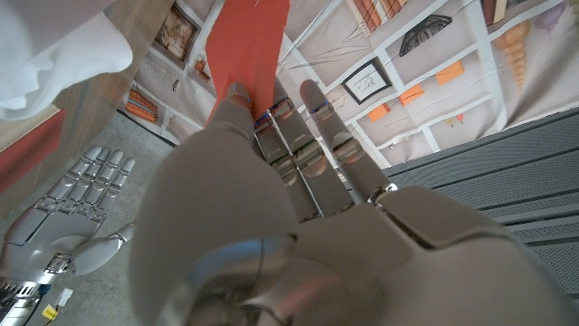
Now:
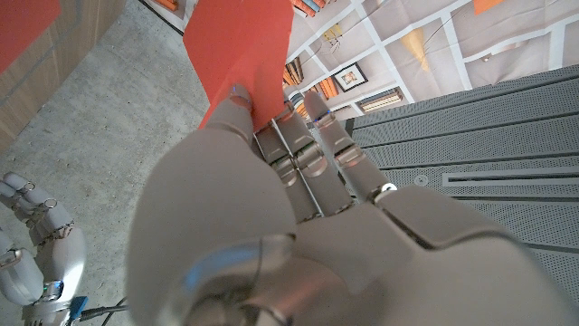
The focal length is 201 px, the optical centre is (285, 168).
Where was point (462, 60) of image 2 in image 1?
[376, 148]
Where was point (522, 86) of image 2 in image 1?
[441, 156]
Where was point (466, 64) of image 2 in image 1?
[380, 150]
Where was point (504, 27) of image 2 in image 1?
[393, 128]
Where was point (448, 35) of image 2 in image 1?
[360, 133]
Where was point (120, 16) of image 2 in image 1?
[105, 128]
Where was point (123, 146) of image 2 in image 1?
hidden
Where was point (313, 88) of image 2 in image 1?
hidden
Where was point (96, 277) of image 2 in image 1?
out of view
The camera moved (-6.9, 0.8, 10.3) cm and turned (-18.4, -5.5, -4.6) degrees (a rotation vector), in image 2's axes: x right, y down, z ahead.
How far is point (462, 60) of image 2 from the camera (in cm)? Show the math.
Match in image 1: (376, 148)
Lens distortion: small, but non-square pixels can throw off triangulation
Depth: about 56.9 cm
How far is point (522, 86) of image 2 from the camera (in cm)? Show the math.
Match in image 1: (441, 156)
Lens distortion: small, but non-square pixels can throw off triangulation
Depth: about 112.3 cm
